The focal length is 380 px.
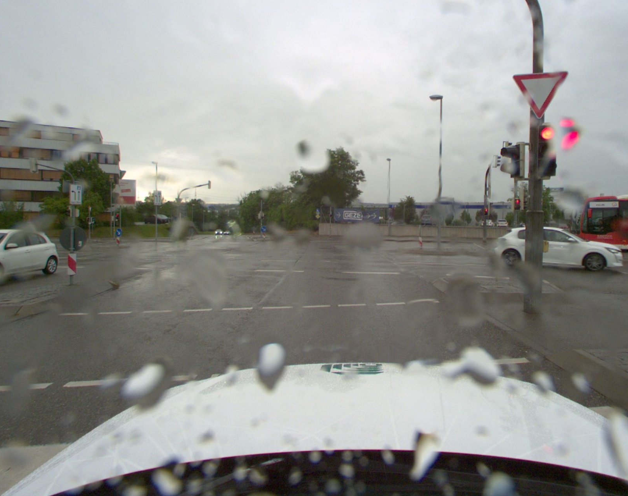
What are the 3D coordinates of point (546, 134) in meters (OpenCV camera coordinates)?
(3.72, -1.78, 5.63)

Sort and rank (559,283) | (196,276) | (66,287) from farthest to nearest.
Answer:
(196,276)
(66,287)
(559,283)

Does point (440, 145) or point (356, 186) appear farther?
point (356, 186)

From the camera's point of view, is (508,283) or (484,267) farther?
(484,267)

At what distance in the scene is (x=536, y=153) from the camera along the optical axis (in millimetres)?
5754

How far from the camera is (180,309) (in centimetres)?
729

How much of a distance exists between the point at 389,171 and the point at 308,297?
32520 millimetres

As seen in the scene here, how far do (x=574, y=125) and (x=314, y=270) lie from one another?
8264mm

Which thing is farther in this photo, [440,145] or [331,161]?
[331,161]

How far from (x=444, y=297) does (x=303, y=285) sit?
11.4 feet

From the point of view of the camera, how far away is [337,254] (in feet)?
60.4

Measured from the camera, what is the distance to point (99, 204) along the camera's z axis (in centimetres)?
5509

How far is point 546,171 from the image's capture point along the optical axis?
5.71 meters

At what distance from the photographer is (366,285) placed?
29.9 feet

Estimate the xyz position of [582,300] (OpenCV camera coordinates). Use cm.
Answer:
(532, 103, 714)

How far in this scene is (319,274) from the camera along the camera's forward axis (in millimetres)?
11463

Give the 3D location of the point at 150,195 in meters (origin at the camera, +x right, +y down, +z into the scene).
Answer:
(-16.45, -5.36, 39.82)

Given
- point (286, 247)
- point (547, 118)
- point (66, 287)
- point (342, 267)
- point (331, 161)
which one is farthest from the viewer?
point (331, 161)

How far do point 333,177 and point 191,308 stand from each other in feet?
134

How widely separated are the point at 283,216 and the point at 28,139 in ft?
141

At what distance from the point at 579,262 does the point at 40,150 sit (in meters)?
71.3

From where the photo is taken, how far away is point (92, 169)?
56284mm

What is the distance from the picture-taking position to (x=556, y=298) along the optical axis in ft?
23.5
